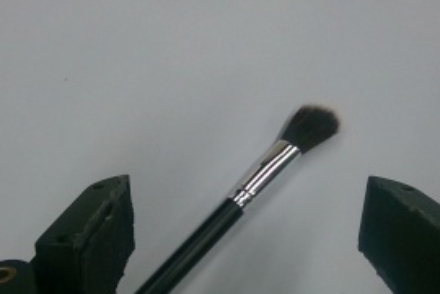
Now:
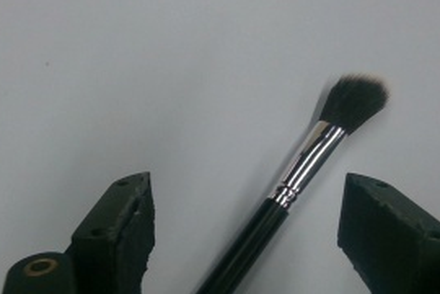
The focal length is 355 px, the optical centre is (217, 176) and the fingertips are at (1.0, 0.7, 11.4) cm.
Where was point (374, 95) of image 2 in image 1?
[326, 122]
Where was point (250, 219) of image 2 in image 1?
[211, 214]
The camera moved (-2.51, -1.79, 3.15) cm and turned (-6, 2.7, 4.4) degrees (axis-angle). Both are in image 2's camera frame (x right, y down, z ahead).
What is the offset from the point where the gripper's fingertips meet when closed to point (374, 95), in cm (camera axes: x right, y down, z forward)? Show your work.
In image 1: (326, 122)
Lens distortion: small
Corrected for the turn = (326, 122) rotated by (6, -2.7, -4.4) degrees = (304, 76)
Disparity in x = 304 - 374 = -70 px
Pixels from centre = 304 - 217 = 87 px
Depth = (focal length * move right - pixels from centre * move ahead) / disparity = (355 * (-2.51) - 87 * 3.15) / (-70) = (-891.05 - 274.05) / (-70) = -1165.1 / (-70) = 16.6 cm
Right of the camera = (x - centre x) * depth / focal length = (374 - 217) * 16.6 / 355 = 7.3 cm
Down from the camera = (y - centre y) * depth / focal length = (95 - 176) * 16.6 / 355 = -3.8 cm
Offset = (right, down, depth) - fingertips = (7.3, -3.8, 16.6) - (1.0, 0.7, 11.4) = (6.3, -4.5, 5.2) cm
Between the fingers? no
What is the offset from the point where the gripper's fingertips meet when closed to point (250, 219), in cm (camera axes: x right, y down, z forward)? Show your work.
In image 1: (211, 214)
Lens distortion: small
Corrected for the turn = (211, 214) rotated by (6, -2.7, -4.4) degrees = (196, 178)
Disparity in x = 196 - 250 = -54 px
Pixels from centre = 196 - 217 = -21 px
Depth = (focal length * move right - pixels from centre * move ahead) / disparity = (355 * (-2.51) - (-21) * 3.15) / (-54) = (-891.05 - (-66.15)) / (-54) = -824.9 / (-54) = 15.3 cm
Right of the camera = (x - centre x) * depth / focal length = (250 - 217) * 15.3 / 355 = 1.4 cm
Down from the camera = (y - centre y) * depth / focal length = (219 - 176) * 15.3 / 355 = 1.9 cm
Offset = (right, down, depth) - fingertips = (1.4, 1.9, 15.3) - (1.0, 0.7, 11.4) = (0.4, 1.2, 3.9) cm
Between the fingers? no
